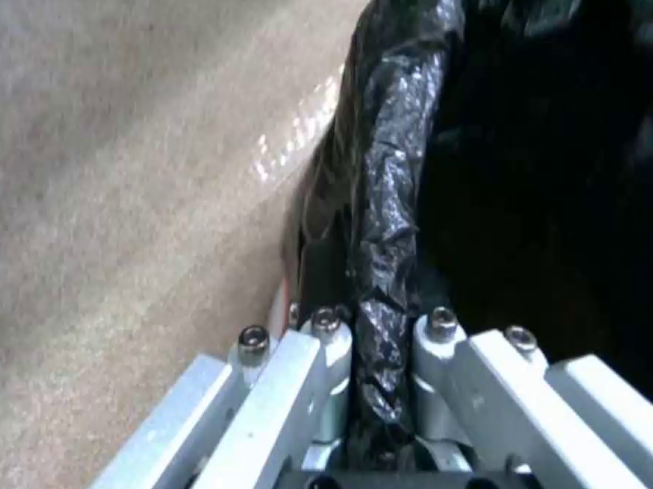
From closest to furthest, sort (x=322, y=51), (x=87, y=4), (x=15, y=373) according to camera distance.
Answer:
(x=15, y=373) → (x=87, y=4) → (x=322, y=51)

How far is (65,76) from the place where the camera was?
1.024ft

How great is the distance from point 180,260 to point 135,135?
96 millimetres

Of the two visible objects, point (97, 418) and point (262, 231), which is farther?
point (262, 231)

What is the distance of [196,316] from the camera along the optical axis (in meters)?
0.321

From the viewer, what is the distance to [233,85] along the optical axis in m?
0.364

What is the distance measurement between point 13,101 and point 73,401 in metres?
0.194

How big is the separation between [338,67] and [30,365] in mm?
356

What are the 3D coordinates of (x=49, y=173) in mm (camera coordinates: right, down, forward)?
(-232, -44, 296)

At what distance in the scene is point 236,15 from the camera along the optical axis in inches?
14.97

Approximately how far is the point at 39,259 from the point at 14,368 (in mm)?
63

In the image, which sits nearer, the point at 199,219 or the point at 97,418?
the point at 97,418

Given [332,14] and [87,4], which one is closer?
[87,4]

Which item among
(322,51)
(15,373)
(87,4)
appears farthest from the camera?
(322,51)

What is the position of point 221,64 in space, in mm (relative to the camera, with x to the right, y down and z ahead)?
(-108, -139, 364)

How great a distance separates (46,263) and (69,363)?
0.208ft

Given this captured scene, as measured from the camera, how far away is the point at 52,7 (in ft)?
1.039

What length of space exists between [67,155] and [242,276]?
0.168 m

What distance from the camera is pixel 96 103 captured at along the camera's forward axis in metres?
0.317

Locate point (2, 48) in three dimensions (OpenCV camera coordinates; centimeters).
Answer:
(-27.4, -12.4, 29.8)

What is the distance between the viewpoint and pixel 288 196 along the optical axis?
367 millimetres

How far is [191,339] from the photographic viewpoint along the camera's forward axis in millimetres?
317

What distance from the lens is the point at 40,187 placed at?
0.292m
